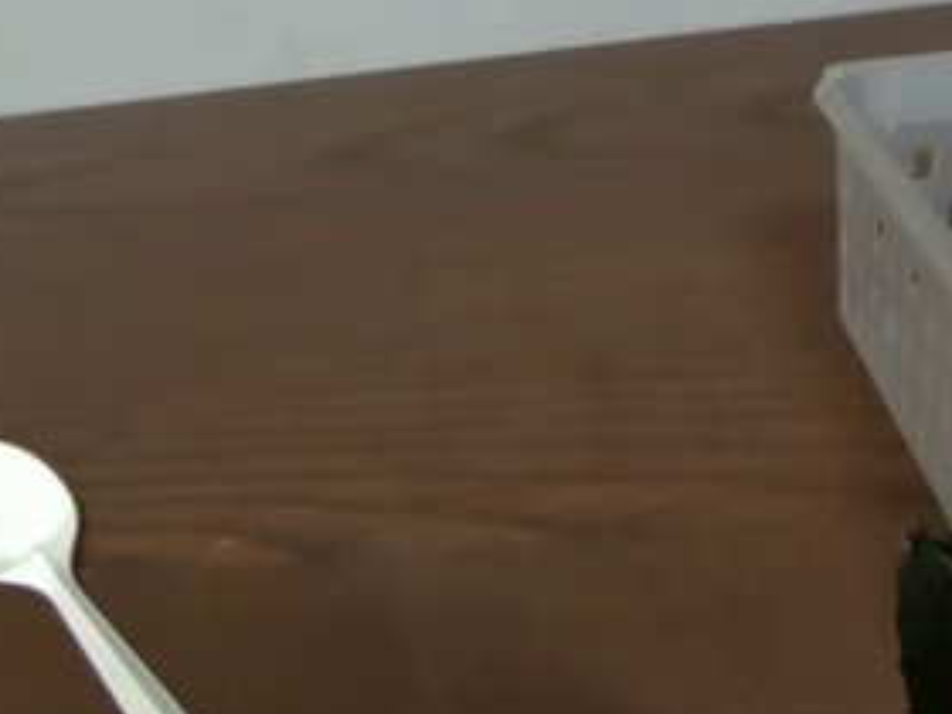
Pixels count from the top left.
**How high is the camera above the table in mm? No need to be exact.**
~240 mm

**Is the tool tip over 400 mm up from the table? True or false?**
False

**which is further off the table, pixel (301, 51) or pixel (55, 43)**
Pixel (55, 43)

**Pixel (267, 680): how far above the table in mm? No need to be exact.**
~0 mm

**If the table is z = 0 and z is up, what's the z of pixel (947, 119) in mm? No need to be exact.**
~69 mm

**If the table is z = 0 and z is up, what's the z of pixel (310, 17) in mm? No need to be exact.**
~35 mm

